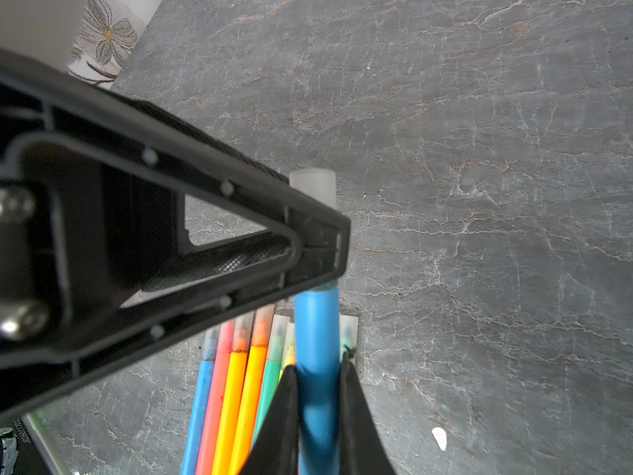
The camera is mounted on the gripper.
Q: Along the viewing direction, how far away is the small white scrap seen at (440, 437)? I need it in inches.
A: 7.3in
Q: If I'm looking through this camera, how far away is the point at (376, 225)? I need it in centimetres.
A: 24.2cm
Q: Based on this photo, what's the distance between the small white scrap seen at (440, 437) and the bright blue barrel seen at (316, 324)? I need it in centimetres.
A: 16.5cm
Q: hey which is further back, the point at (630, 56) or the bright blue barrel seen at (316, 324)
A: the point at (630, 56)
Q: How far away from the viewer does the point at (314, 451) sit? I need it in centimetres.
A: 8.2cm
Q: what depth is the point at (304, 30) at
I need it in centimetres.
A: 34.9cm
